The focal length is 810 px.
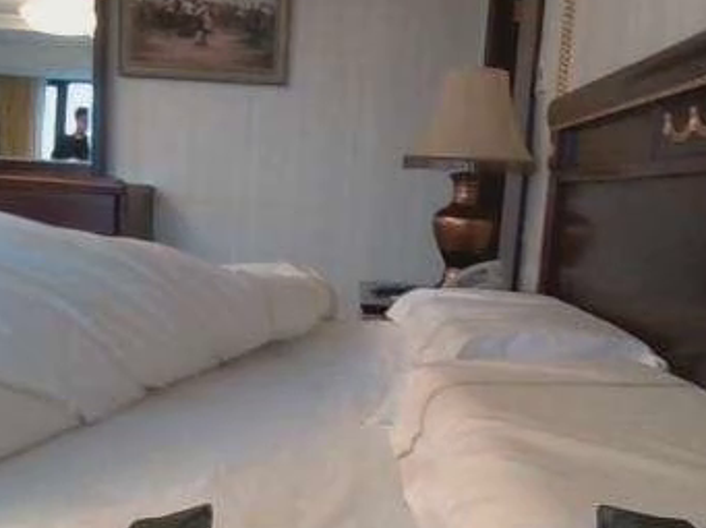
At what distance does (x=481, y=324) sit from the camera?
1.501 metres

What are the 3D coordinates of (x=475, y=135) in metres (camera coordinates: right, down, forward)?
(0.381, -0.394, 2.558)

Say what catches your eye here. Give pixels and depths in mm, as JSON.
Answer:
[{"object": "pillows", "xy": [524, 330], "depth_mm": 1440}]

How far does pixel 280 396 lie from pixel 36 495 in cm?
50.5

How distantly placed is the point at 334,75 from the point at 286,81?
0.229m

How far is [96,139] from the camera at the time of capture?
3941mm

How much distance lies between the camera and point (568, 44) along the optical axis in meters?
2.396

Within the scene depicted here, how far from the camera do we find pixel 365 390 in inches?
53.16

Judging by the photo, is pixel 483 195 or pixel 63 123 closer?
pixel 483 195

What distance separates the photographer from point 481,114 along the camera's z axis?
2.578 m

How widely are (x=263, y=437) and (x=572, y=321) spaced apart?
2.452 feet

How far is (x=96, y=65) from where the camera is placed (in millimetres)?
3912

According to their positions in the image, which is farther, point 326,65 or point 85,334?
point 326,65

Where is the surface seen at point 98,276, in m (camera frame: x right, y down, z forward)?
(-0.337, 0.018, 1.086)

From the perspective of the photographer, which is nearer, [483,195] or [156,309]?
[156,309]

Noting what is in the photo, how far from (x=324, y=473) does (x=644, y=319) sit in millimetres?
833

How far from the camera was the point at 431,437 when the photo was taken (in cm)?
90.1

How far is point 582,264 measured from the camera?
1937 mm
